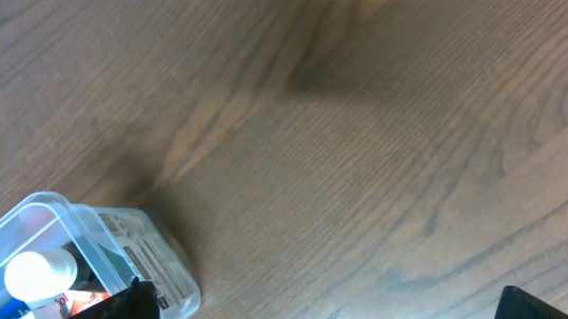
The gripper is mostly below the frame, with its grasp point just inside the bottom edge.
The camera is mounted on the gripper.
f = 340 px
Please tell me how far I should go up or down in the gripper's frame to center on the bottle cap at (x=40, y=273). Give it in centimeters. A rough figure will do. Move 6 cm down.
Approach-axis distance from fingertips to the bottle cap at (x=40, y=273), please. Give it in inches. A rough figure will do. 3 in along the approach axis.
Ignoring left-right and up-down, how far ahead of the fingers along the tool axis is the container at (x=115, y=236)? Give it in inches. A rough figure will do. Approx. 5 in.
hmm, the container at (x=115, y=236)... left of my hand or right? Left!
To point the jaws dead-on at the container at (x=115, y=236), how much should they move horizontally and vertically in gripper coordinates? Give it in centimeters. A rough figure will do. Move 15 cm left and 6 cm down.
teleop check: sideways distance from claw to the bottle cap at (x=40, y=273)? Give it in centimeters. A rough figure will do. 17 cm left, roughly.
